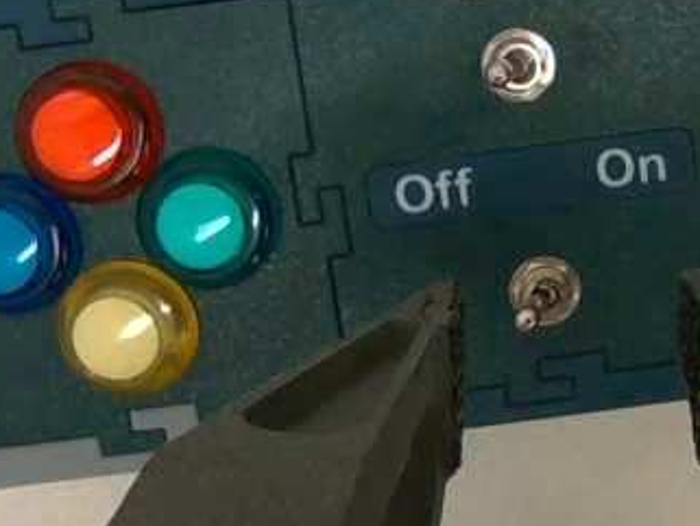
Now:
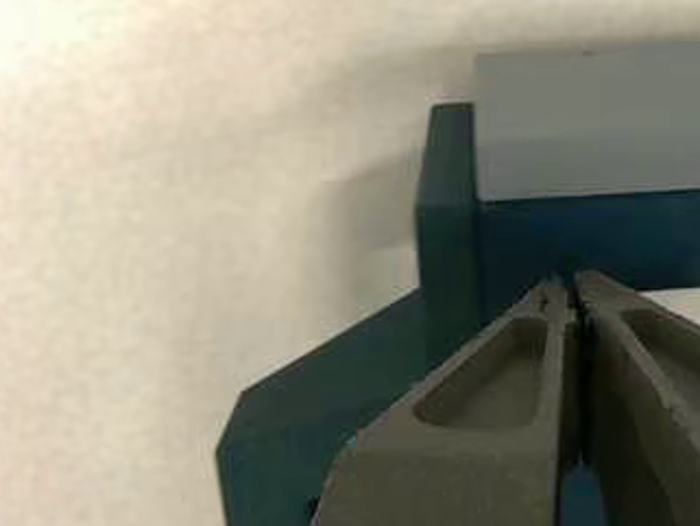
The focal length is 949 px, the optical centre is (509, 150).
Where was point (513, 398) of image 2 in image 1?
on the gripper
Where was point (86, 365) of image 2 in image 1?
out of view
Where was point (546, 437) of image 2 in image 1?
on the gripper
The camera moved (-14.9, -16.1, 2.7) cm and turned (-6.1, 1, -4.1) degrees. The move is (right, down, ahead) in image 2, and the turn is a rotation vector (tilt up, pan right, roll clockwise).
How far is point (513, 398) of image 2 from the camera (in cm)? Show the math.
Match in image 1: it moves with the camera, so can't triangulate
Depth by eye ≈ 9.6 cm
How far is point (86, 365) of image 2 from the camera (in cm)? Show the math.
Match in image 1: out of view, so can't triangulate
Depth by eye ≈ 25.0 cm
